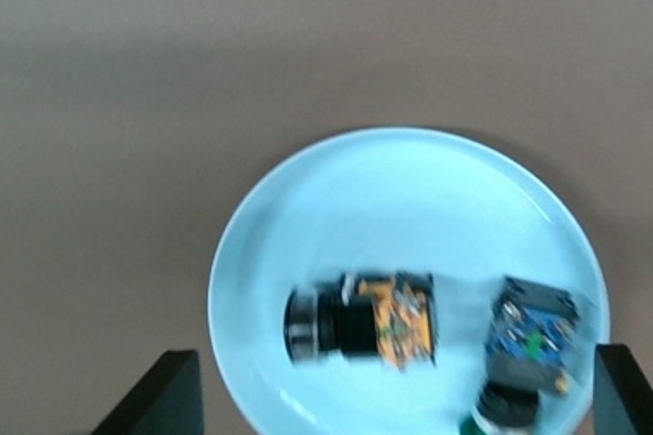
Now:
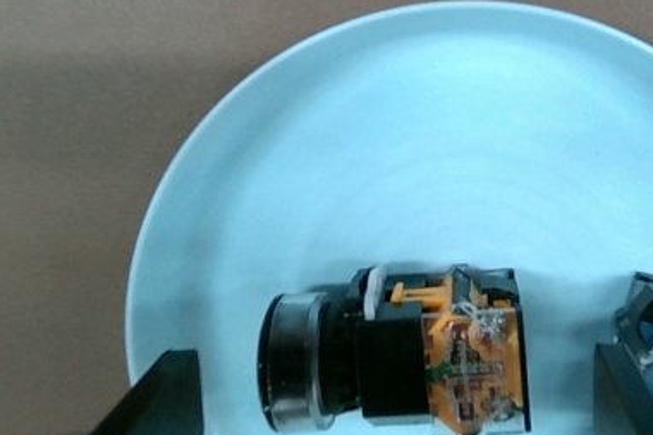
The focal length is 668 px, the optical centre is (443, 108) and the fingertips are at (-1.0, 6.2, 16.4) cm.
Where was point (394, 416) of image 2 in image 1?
[359, 357]
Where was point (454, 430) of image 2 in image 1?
[393, 365]
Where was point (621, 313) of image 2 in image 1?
[493, 298]
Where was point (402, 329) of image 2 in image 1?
[362, 308]
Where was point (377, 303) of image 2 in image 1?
[350, 295]
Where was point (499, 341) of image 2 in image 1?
[417, 315]
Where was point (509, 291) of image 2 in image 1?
[426, 287]
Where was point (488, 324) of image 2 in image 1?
[411, 305]
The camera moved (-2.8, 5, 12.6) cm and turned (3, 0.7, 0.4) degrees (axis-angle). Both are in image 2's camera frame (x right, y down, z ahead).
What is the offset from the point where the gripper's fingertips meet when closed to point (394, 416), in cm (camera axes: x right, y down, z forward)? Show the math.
Same point in image 1: (359, 357)
Lens distortion: small
Corrected for the turn = (359, 357) rotated by (-3, -0.7, -0.4) degrees = (351, 399)
Parallax in x = 351 − 394 = -43 px
Pixels from centre = 351 − 443 = -92 px
Depth = (focal length × move right − pixels from centre × move ahead) ÷ parallax = (668 × (-2.8) − (-92) × 12.6) ÷ (-43) = (-1870.4 − (-1159.2)) ÷ (-43) = -711.2 ÷ (-43) = 16.5 cm
Right of the camera = (x − centre x) × depth ÷ focal length = (394 − 443) × 16.5 ÷ 668 = -1.2 cm
Down from the camera = (y − centre y) × depth ÷ focal length = (416 − 108) × 16.5 ÷ 668 = 7.6 cm
From the fingertips = (right, down, depth) − fingertips = (-1.2, 7.6, 16.5) − (-1.0, 6.2, 16.4) = (-0.2, 1.4, 0.1) cm
Between the fingers? maybe
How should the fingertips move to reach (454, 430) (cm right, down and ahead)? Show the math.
Same point in image 1: (393, 365)
Lens distortion: small
Corrected for the turn = (393, 365) rotated by (-3, -0.7, -0.4) degrees = (386, 407)
Parallax in x = 386 − 454 = -68 px
Pixels from centre = 386 − 443 = -57 px
Depth = (focal length × move right − pixels from centre × move ahead) ÷ parallax = (668 × (-2.8) − (-57) × 12.6) ÷ (-68) = (-1870.4 − (-718.2)) ÷ (-68) = -1152.2 ÷ (-68) = 16.9 cm
Right of the camera = (x − centre x) × depth ÷ focal length = (454 − 443) × 16.9 ÷ 668 = 0.3 cm
Down from the camera = (y − centre y) × depth ÷ focal length = (430 − 108) × 16.9 ÷ 668 = 8.1 cm
From the fingertips = (right, down, depth) − fingertips = (0.3, 8.1, 16.9) − (-1.0, 6.2, 16.4) = (1.3, 1.9, 0.5) cm
Between the fingers? no
